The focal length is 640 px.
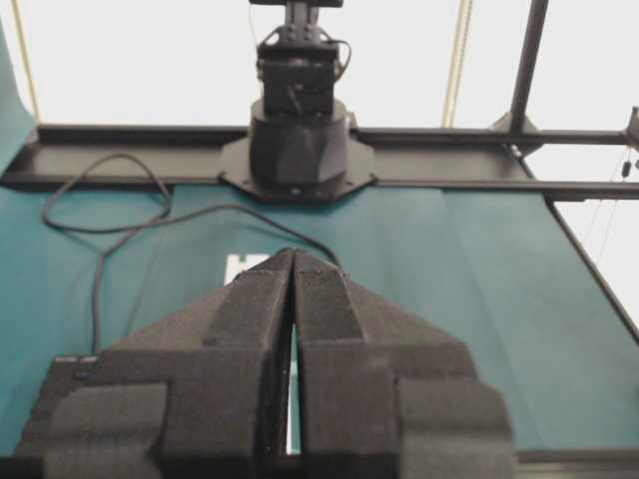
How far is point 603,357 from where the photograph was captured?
21.33 inches

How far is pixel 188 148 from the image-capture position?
891 millimetres

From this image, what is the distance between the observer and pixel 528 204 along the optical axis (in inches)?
30.21

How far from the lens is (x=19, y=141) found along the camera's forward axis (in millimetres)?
859

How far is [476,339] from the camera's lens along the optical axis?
561 millimetres

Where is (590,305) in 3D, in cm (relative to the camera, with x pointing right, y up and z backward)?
(26.9, -6.7, -60.2)

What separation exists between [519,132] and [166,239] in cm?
55.3

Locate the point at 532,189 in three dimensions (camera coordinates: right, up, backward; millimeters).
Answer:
(281, 58, -794)

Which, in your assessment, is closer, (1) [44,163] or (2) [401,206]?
(2) [401,206]

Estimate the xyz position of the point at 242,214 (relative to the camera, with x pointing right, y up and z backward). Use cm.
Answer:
(-7.6, 2.5, -74.1)

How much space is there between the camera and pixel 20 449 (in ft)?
1.45

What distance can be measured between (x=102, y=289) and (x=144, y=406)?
0.57 meters

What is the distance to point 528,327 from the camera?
57.5 cm

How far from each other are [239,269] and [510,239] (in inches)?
11.83

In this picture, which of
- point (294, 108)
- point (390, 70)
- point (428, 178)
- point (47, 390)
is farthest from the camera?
point (390, 70)

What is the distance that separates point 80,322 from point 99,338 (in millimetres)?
32

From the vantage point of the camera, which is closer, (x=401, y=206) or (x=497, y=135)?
(x=401, y=206)

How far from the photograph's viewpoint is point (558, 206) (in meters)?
0.77

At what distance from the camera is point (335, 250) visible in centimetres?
67.8

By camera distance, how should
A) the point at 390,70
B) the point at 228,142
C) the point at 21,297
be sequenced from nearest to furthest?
1. the point at 21,297
2. the point at 228,142
3. the point at 390,70

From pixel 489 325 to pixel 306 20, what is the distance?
36.6 centimetres

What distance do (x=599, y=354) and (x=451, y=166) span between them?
36.9 cm
